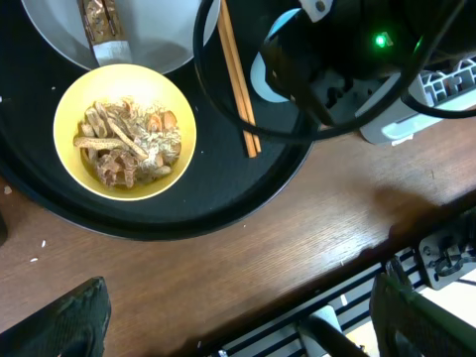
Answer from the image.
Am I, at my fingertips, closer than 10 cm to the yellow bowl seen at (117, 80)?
no
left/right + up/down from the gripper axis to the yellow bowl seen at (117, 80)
11.6 cm to the left, 2.3 cm up
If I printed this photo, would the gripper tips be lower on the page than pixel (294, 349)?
no
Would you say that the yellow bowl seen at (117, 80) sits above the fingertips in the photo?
yes
